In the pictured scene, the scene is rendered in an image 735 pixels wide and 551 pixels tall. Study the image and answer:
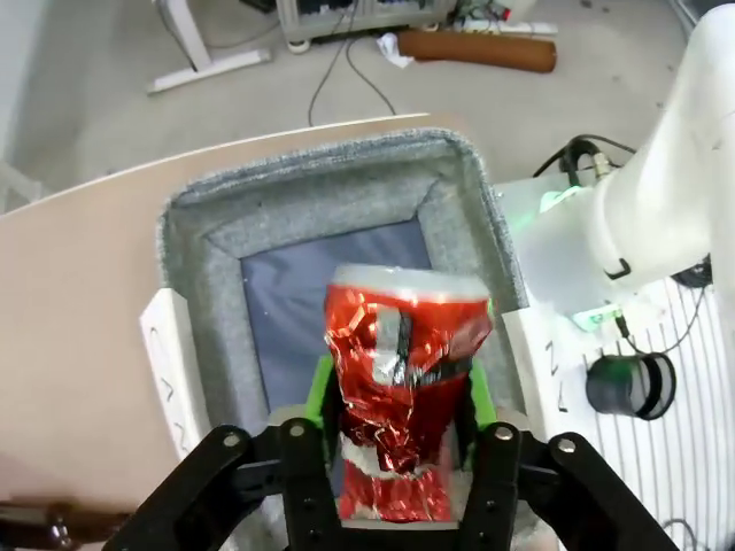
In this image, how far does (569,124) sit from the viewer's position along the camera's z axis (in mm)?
1397

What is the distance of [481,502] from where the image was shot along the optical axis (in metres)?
0.08

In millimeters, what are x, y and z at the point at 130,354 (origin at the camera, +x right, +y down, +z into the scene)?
(-214, 65, 330)

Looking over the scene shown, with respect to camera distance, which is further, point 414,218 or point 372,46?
point 372,46

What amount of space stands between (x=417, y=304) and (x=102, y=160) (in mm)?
1599

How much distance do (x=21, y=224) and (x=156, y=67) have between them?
1363 mm

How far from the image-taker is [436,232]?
0.34 metres

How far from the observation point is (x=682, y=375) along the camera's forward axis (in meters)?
0.49

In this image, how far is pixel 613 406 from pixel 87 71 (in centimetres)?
207.1

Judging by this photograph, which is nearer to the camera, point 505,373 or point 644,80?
point 505,373

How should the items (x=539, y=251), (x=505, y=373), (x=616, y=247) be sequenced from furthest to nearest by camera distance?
(x=539, y=251) > (x=616, y=247) > (x=505, y=373)

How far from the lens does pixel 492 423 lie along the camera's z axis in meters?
0.11

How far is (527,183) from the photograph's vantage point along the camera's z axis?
1.707 ft

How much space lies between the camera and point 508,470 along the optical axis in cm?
8.9

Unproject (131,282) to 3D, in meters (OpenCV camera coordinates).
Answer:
(-0.218, 0.001, 0.342)

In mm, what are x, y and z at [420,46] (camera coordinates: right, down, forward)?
(198, -874, 1372)

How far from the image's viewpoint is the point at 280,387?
12.91 inches

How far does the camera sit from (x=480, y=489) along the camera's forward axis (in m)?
0.08

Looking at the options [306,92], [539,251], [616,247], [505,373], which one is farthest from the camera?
[306,92]

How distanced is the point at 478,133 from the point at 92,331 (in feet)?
4.41

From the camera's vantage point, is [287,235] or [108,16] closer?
[287,235]

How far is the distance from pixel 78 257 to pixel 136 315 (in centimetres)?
9.4

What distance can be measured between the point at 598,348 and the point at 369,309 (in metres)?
0.46
